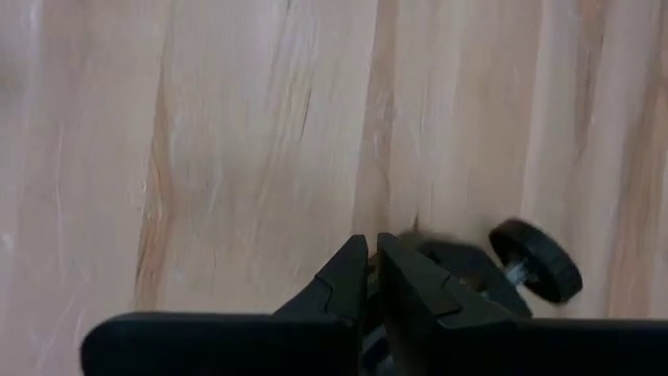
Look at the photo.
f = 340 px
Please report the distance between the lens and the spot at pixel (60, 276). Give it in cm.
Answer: 13.5 cm
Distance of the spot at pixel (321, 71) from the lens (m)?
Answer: 0.155 m
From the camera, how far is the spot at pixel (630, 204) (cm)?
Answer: 19.5 cm
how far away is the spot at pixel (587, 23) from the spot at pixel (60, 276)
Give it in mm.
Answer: 285 mm
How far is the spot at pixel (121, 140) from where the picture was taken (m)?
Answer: 0.138 m
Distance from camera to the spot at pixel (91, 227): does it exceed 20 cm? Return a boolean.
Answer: false
